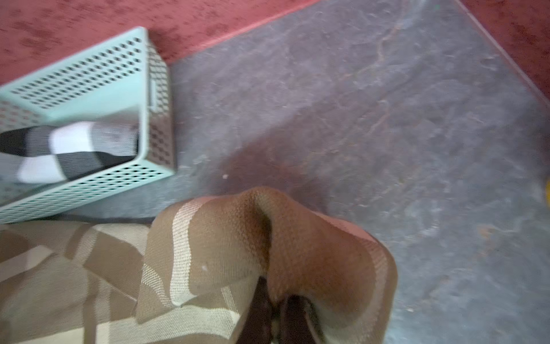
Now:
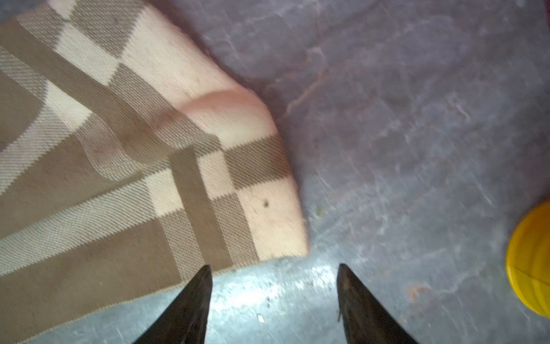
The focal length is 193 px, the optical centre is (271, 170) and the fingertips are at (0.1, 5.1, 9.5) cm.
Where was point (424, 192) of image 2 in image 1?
[469, 165]
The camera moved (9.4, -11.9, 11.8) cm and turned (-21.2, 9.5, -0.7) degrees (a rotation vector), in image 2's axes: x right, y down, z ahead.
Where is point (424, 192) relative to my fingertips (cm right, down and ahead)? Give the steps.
In image 1: (469, 165)
Lens distortion: small
Without the rotation = (469, 165) rotated by (21.2, -9.5, 0.7) degrees = (424, 98)
Disparity in y = 98 - 192 = -94 px
Pixels from centre = 98 - 170 = -72 px
Depth = (focal length * move down - pixels from centre * move ahead) / disparity = (193 * (-11.9) - (-72) * 11.8) / (-94) = (-2296.7 - (-849.6)) / (-94) = -1447.1 / (-94) = 15.4 cm
Right of the camera = (x - centre x) * depth / focal length = (424 - 271) * 15.4 / 193 = 12.2 cm
Down from the camera = (y - centre y) * depth / focal length = (192 - 170) * 15.4 / 193 = 1.8 cm
From the fingertips = (right, down, depth) - fingertips = (12.2, 1.8, 15.4) - (0.1, 5.1, 9.5) = (12.1, -3.3, 5.9) cm
Is that point where the fingertips would close? no
